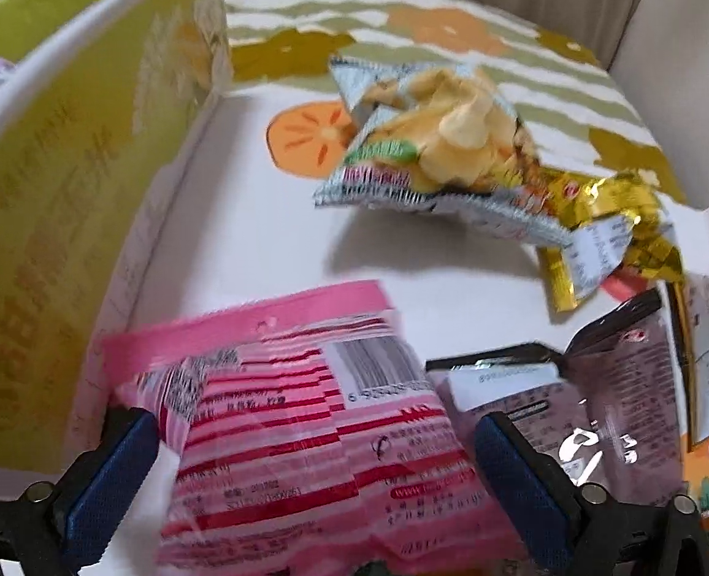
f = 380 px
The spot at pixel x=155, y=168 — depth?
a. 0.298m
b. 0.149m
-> b. 0.149m
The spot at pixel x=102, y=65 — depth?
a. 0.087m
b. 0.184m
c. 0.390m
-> a. 0.087m
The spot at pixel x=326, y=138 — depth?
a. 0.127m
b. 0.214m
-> b. 0.214m
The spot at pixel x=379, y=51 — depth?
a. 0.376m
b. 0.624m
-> b. 0.624m
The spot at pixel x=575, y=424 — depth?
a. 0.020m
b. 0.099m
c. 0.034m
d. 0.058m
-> b. 0.099m
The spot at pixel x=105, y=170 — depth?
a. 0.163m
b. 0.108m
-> b. 0.108m
